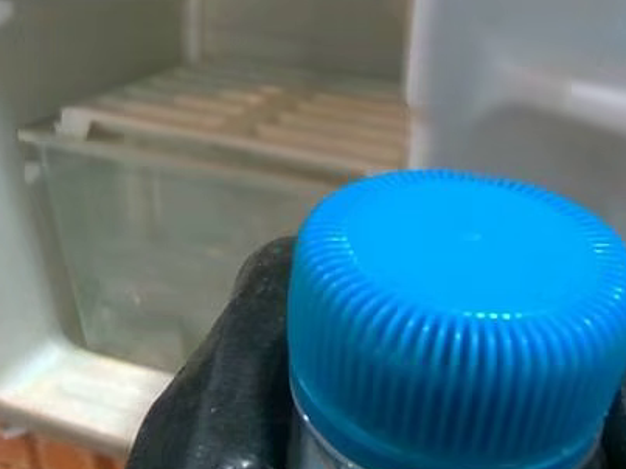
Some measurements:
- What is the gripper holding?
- A bottle with a screw cap
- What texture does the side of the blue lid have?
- Vertical ridges
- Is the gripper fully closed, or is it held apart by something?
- It is held partly open by the object in its grasp.
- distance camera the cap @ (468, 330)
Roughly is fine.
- ~53 mm.
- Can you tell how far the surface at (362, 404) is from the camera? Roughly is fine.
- ~56 mm.
